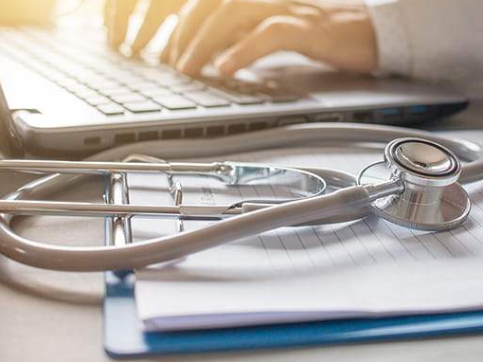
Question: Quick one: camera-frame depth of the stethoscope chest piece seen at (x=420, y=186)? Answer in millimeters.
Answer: 460

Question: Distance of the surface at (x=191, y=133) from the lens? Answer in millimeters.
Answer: 562

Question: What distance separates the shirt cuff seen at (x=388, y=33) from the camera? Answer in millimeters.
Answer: 709

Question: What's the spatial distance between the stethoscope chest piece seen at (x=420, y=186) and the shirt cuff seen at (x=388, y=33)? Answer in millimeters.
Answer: 273

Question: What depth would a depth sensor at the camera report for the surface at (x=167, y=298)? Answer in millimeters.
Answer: 400

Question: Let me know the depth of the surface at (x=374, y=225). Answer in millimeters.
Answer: 465

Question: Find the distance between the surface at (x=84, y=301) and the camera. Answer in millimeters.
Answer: 412

